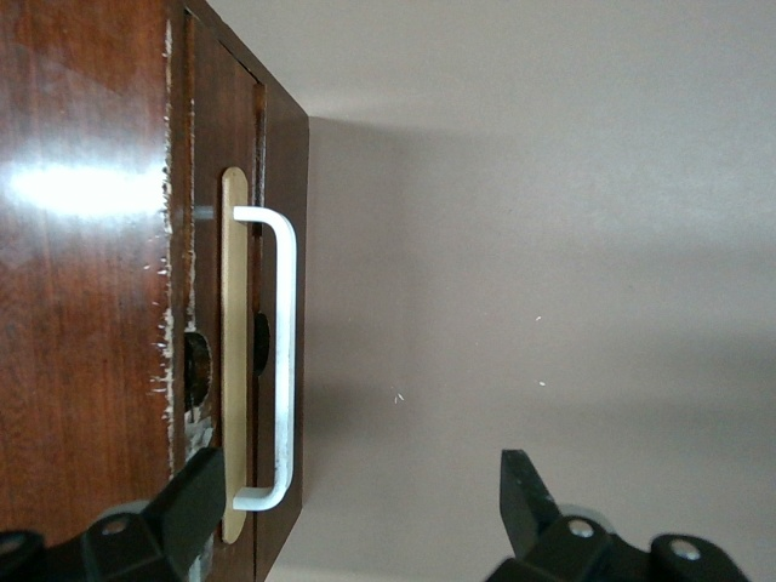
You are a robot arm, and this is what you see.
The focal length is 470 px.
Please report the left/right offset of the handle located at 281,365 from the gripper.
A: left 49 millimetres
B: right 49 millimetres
A
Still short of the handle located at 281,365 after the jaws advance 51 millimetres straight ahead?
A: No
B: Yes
B
